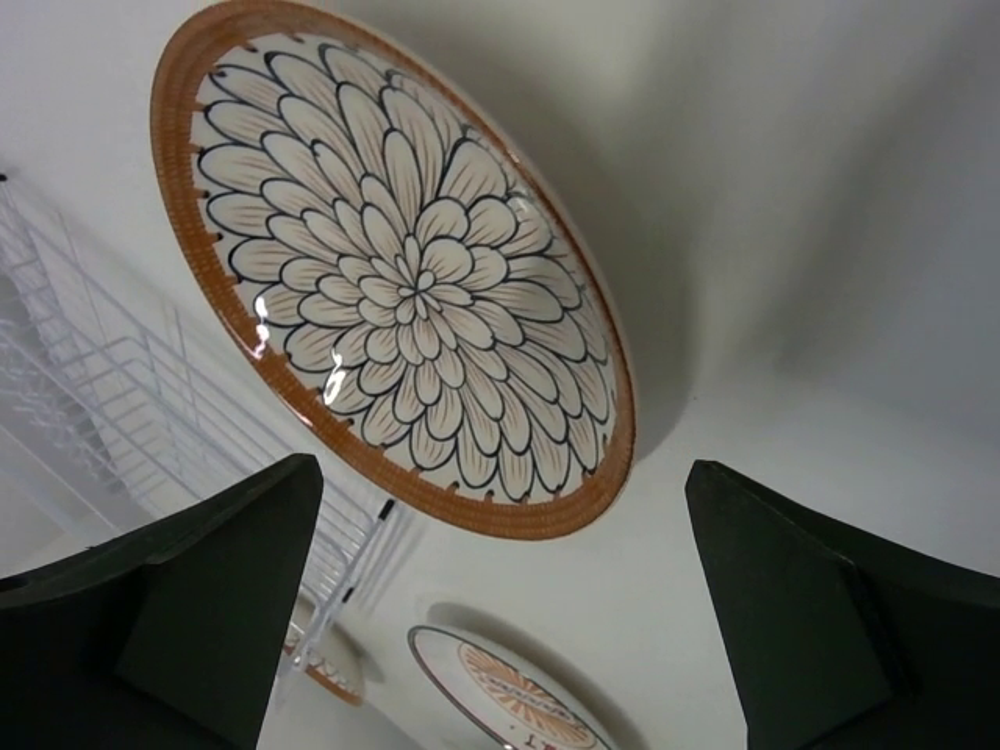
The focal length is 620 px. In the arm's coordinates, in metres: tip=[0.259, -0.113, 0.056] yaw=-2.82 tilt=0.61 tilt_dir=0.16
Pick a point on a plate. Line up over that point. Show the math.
Plate: at (394, 269)
Going straight down, the gripper lands at: (630, 322)
Gap right in the image ≈ -0.097 m
Gap up in the image ≈ -0.014 m, ignoring height (the point only appears above the landing spot because of the viewpoint)
Image right, in the arm's axes = (cos(yaw), sin(yaw)) = (cos(-2.82), sin(-2.82)) = (-0.949, -0.316)
Image up, in the arm's axes = (-sin(yaw), cos(yaw)) = (0.316, -0.949)
Move = gap right × image right + gap up × image up = -0.097 × (-0.949, -0.316) + (-0.014) × (0.316, -0.949) = (0.088, 0.044) m
New position = tip + move = (0.259, -0.113) + (0.088, 0.044) = (0.347, -0.069) m
Length of the move = √(0.088² + 0.044²) = 0.098 m
Lined up to begin with (within 0.02 m)? 0.098 ≥ 0.02, so no
